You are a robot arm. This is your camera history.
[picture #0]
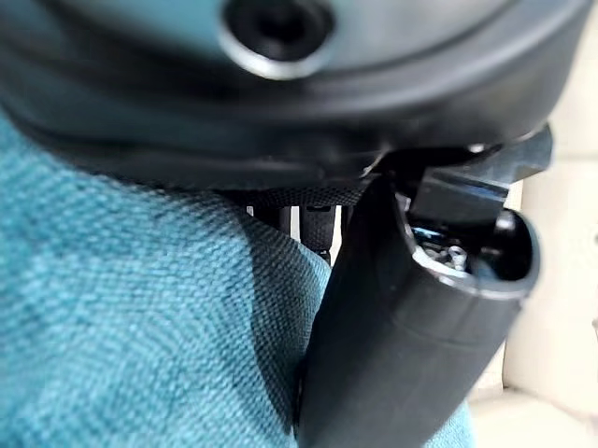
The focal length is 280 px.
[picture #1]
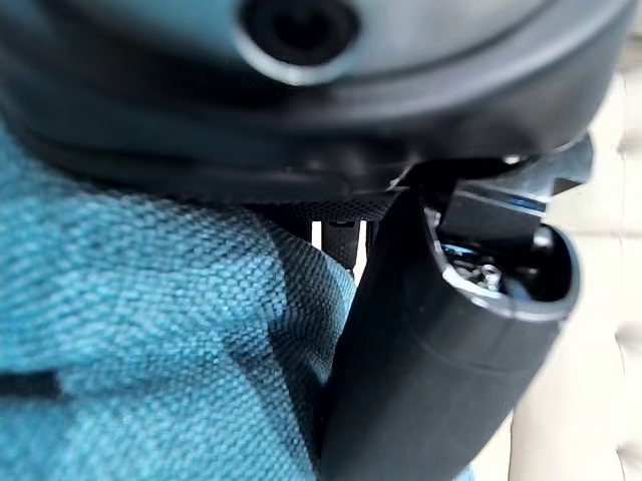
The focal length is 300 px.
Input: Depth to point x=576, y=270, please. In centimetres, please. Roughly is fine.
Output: 6
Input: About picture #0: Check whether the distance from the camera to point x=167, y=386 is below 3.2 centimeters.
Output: No.
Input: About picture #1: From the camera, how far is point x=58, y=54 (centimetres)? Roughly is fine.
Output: 4
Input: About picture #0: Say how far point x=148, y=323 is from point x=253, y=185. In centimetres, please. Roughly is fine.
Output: 4
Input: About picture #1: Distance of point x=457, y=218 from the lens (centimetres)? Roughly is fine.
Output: 6
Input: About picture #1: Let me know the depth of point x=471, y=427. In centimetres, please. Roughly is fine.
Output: 7
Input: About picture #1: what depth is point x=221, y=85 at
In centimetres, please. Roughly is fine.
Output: 5
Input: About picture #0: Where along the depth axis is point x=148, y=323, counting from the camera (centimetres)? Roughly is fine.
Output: 6
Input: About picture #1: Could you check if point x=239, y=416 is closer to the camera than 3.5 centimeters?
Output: No.
